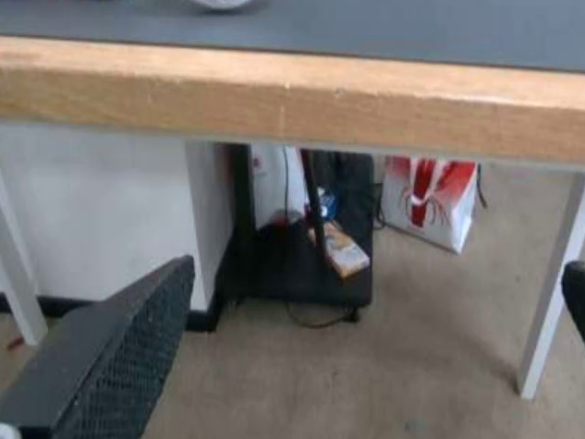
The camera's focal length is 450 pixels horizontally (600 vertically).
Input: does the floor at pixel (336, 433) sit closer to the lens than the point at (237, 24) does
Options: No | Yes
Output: No
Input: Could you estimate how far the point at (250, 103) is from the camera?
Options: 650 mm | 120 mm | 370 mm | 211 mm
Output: 211 mm
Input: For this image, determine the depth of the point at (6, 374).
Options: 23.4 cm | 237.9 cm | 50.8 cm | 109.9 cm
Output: 109.9 cm
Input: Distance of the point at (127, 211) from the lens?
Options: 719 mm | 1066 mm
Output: 1066 mm
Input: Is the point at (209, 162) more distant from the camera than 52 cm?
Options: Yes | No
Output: Yes
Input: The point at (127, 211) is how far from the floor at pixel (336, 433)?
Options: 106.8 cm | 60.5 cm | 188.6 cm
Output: 60.5 cm
